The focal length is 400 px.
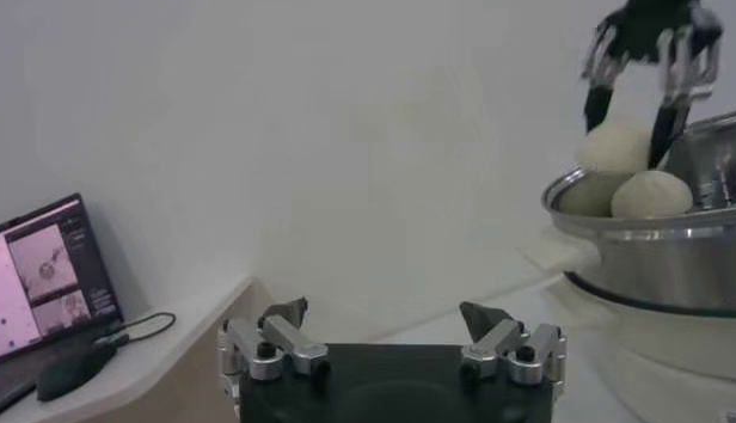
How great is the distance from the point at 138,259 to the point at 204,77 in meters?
0.39

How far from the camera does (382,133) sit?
0.70 meters

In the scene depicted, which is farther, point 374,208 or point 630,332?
point 374,208

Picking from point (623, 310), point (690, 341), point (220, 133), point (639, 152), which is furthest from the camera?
point (220, 133)

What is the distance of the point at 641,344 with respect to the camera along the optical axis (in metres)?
0.32

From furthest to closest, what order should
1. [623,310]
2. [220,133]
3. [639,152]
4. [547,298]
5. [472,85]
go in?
[220,133] → [472,85] → [547,298] → [639,152] → [623,310]

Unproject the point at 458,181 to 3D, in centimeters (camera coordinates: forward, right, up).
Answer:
(70.0, 16.0, 5.4)

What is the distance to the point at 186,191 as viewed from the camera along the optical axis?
2.473ft

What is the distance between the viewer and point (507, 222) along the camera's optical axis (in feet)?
2.31

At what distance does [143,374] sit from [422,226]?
18.72 inches

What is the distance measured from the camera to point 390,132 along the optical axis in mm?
699

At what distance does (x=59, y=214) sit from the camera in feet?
2.48

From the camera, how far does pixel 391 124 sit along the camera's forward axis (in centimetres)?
69.7

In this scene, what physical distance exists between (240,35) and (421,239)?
1.599 ft

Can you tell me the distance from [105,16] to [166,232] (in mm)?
410

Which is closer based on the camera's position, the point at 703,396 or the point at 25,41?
the point at 703,396

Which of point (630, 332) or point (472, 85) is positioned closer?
point (630, 332)

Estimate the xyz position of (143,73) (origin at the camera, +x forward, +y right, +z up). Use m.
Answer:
(0.727, -0.415, 0.255)

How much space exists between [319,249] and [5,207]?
2.138 ft

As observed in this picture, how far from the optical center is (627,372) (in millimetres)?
353

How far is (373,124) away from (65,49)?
59.6cm

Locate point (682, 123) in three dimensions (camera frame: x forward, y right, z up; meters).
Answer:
(0.325, 0.262, 0.073)

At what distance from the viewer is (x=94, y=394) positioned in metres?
0.43
